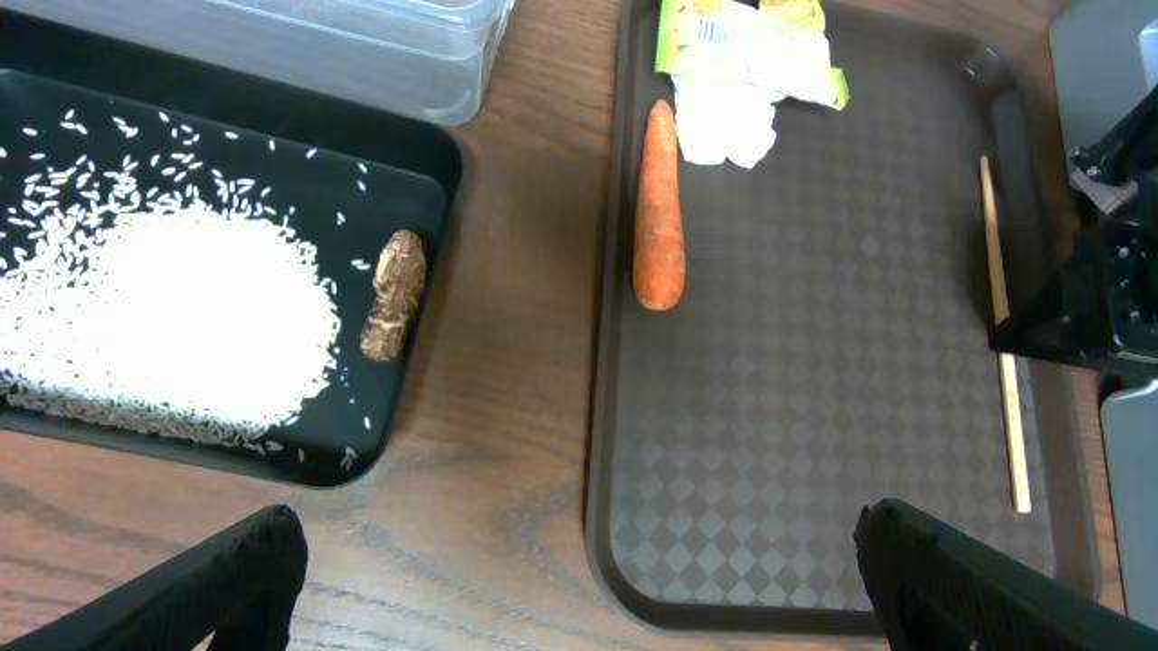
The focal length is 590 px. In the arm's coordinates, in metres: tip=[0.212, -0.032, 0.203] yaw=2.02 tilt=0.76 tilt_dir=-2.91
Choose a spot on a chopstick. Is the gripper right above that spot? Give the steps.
Chopstick: pixel (1010, 398)
Spot straight below the gripper: (496, 508)
Error right in the picture ≈ 0.318 m
Error up in the picture ≈ 0.065 m
Picture right, in the arm's axes = (cos(yaw), sin(yaw)) = (cos(2.02), sin(2.02)) = (-0.434, 0.901)
Picture up, in the arm's axes = (-sin(yaw), cos(yaw)) = (-0.901, -0.434)
Move = error right × picture right + error up × picture up = 0.318 × (-0.434, 0.901) + 0.065 × (-0.901, -0.434) = (-0.197, 0.258) m
New position = tip + move = (0.212, -0.032) + (-0.197, 0.258) = (0.015, 0.226) m
Distance to move = √((-0.197)² + 0.258²) = 0.325 m
Lined up (within 0.02 m)? 0.325 ≥ 0.02, so no
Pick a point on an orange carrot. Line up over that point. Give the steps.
Orange carrot: pixel (661, 264)
Spot straight below the gripper: (496, 508)
Error right in the picture ≈ 0.080 m
Error up in the picture ≈ 0.126 m
Picture right, in the arm's axes = (cos(yaw), sin(yaw)) = (cos(2.02), sin(2.02)) = (-0.434, 0.901)
Picture up, in the arm's axes = (-sin(yaw), cos(yaw)) = (-0.901, -0.434)
Move = error right × picture right + error up × picture up = 0.080 × (-0.434, 0.901) + 0.126 × (-0.901, -0.434) = (-0.148, 0.017) m
New position = tip + move = (0.212, -0.032) + (-0.148, 0.017) = (0.064, -0.015) m
Distance to move = √((-0.148)² + 0.017²) = 0.149 m
Lined up already (within 0.02 m)? 0.149 ≥ 0.02, so no
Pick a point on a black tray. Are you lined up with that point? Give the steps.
Black tray: pixel (798, 396)
Spot straight below the gripper: (496, 508)
Error right in the picture ≈ 0.171 m
Error up in the picture ≈ 0.063 m
Picture right, in the arm's axes = (cos(yaw), sin(yaw)) = (cos(2.02), sin(2.02)) = (-0.434, 0.901)
Picture up, in the arm's axes = (-sin(yaw), cos(yaw)) = (-0.901, -0.434)
Move = error right × picture right + error up × picture up = 0.171 × (-0.434, 0.901) + 0.063 × (-0.901, -0.434) = (-0.131, 0.127) m
New position = tip + move = (0.212, -0.032) + (-0.131, 0.127) = (0.081, 0.095) m
Distance to move = √((-0.131)² + 0.127²) = 0.182 m
Lined up (within 0.02 m)? 0.182 ≥ 0.02, so no
